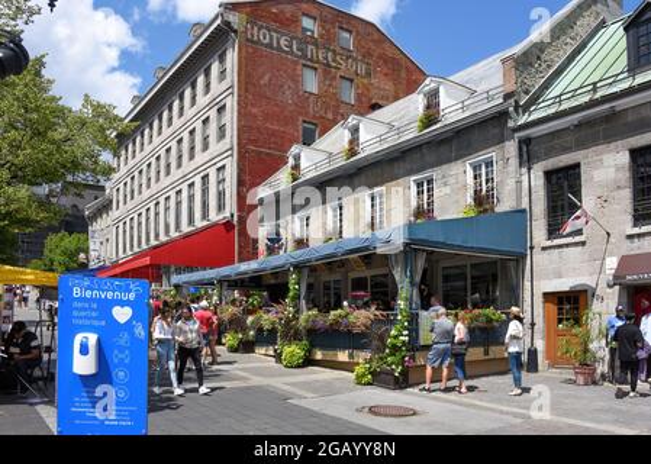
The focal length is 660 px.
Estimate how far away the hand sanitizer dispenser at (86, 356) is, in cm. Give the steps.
Endpoints: (85, 332), (85, 375)
Real size ≈ 39.1 cm
Size in the image = 375 - 332 = 43 px
Distance = focal length · real size / size in the image = 660 · 39.1 / 43 = 600.1 cm
